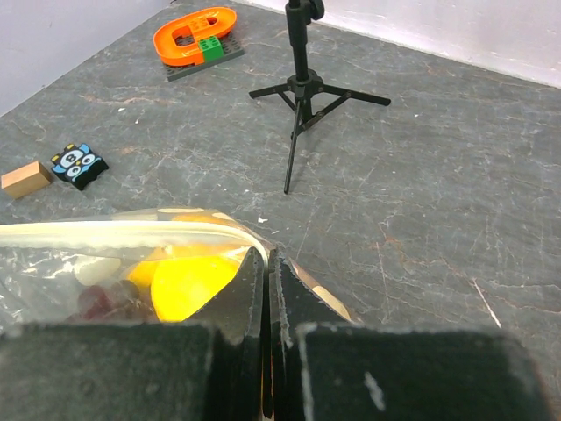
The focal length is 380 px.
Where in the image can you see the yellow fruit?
(187, 285)

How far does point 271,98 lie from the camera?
20.74 inches

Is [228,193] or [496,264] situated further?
[228,193]

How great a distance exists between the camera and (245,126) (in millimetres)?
500

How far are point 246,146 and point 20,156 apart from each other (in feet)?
1.11

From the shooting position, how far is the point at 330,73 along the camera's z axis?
21.29 inches

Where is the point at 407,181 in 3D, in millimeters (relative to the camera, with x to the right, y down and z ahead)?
(136, -31, 411)

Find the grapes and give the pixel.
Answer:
[105, 300]

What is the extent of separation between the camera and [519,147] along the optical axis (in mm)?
417

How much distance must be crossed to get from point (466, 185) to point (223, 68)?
0.39 m

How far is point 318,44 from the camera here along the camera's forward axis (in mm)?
588

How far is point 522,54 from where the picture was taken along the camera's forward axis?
1.599 feet

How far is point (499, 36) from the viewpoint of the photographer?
0.49 m

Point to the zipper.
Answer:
(120, 231)

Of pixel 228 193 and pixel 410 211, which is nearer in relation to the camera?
pixel 410 211

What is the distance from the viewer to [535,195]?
0.38m

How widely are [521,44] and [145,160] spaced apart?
500 millimetres

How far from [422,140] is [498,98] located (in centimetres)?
11.6

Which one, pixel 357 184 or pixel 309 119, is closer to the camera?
pixel 357 184

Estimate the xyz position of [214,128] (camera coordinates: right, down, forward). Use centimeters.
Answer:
(-8.9, -11.0, 50.8)
